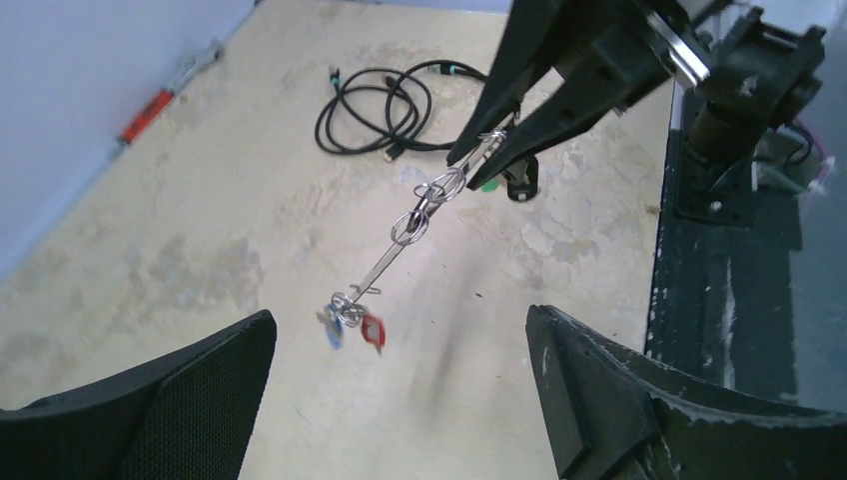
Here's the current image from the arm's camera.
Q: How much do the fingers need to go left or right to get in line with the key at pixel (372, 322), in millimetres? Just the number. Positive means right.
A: -49
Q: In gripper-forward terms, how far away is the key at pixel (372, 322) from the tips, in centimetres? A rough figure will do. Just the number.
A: 14
